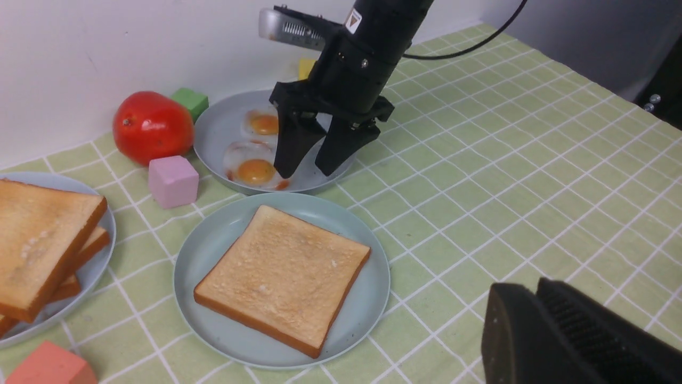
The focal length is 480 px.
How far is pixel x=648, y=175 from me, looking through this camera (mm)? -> Somewhere near 686mm.
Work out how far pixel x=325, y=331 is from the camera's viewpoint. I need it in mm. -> Looks like 387mm.
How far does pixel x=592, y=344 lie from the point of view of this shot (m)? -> 0.093m from the camera.
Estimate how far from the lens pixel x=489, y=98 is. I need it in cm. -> It's roughly 79.6cm from the lens.
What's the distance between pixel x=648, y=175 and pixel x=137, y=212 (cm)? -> That's roughly 67.2cm.
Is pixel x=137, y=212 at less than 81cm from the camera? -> yes
